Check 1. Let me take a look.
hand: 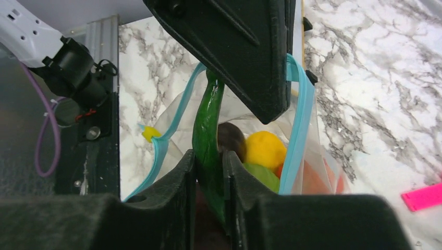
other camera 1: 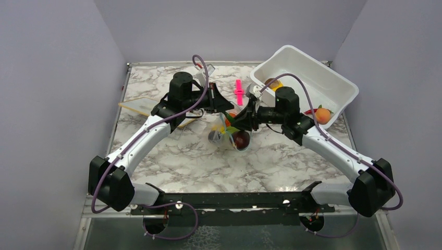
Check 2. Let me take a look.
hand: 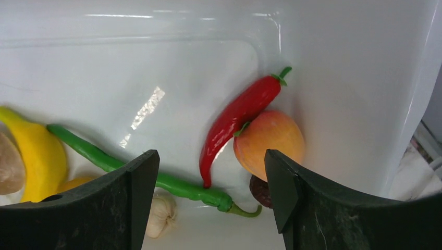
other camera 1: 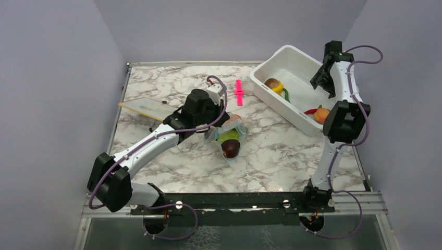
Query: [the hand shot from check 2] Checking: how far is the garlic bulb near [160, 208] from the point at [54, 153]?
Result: 133 millimetres
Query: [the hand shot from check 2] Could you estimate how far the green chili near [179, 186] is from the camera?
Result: 273 millimetres
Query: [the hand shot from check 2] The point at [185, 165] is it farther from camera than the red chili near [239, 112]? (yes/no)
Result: Yes
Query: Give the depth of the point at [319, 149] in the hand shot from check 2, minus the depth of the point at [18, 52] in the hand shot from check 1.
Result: -127 millimetres
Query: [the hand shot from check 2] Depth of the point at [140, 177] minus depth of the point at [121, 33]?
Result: -115 millimetres
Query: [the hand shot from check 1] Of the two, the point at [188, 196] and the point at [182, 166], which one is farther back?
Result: The point at [182, 166]
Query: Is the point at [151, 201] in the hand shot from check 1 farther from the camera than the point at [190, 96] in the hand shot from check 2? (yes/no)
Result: No
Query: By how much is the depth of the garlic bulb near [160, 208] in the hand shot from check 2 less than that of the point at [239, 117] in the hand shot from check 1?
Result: 144 millimetres
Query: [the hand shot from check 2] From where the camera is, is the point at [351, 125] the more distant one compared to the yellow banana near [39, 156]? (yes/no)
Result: No
